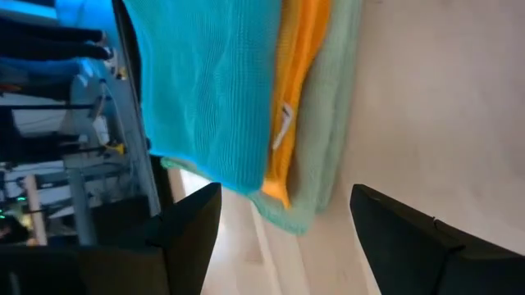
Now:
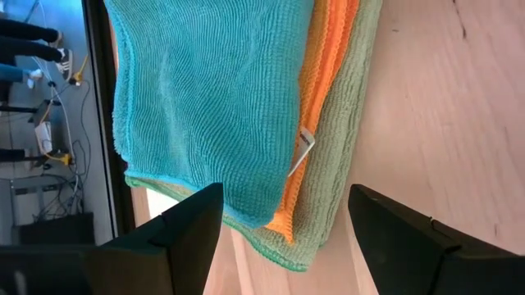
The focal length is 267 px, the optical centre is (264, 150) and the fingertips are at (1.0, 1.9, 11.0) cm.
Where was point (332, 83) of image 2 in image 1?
[313, 62]
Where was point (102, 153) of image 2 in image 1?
[142, 140]
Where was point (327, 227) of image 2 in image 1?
[325, 193]
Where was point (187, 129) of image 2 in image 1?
[194, 114]
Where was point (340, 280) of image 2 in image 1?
[343, 242]
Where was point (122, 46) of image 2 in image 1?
[142, 42]
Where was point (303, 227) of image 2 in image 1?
[299, 193]
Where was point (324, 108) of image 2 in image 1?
[308, 85]
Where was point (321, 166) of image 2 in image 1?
[310, 137]
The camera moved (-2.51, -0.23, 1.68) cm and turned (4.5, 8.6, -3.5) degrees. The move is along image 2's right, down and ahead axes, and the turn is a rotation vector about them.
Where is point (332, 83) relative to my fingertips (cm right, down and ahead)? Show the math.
Match in image 1: (313, 62)
Lens distortion: small
With the camera's turn undone = (313, 62) rotated by (-4.5, -8.6, 3.5) degrees = (276, 88)
Parallax in x = 276 - 332 = -56 px
Pixels from centre = 276 - 264 = 12 px
Depth = (focal length * move right - pixels from centre * move ahead) / parallax = (267 * (-2.51) - 12 * 1.68) / (-56) = (-670.17 - 20.16) / (-56) = -690.33 / (-56) = 12.3 cm
Right of the camera = (x - centre x) * depth / focal length = (332 - 264) * 12.3 / 267 = 3.1 cm
Down from the camera = (y - centre y) * depth / focal length = (83 - 150) * 12.3 / 267 = -3.1 cm
From the fingertips = (right, down, depth) - fingertips = (3.1, -3.1, 12.3) - (1.0, 1.9, 11.0) = (2.1, -5.0, 1.3) cm
Would the fingertips close on that exact spot? no
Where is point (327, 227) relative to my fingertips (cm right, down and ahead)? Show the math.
Match in image 1: (325, 193)
Lens distortion: small
With the camera's turn undone = (325, 193) rotated by (-4.5, -8.6, 3.5) degrees = (281, 216)
Parallax in x = 281 - 327 = -46 px
Pixels from centre = 281 - 264 = 17 px
Depth = (focal length * move right - pixels from centre * move ahead) / parallax = (267 * (-2.51) - 17 * 1.68) / (-46) = (-670.17 - 28.56) / (-46) = -698.73 / (-46) = 15.2 cm
Right of the camera = (x - centre x) * depth / focal length = (327 - 264) * 15.2 / 267 = 3.6 cm
Down from the camera = (y - centre y) * depth / focal length = (227 - 150) * 15.2 / 267 = 4.4 cm
From the fingertips = (right, down, depth) - fingertips = (3.6, 4.4, 15.2) - (1.0, 1.9, 11.0) = (2.6, 2.5, 4.2) cm
Would the fingertips close on that exact spot? no
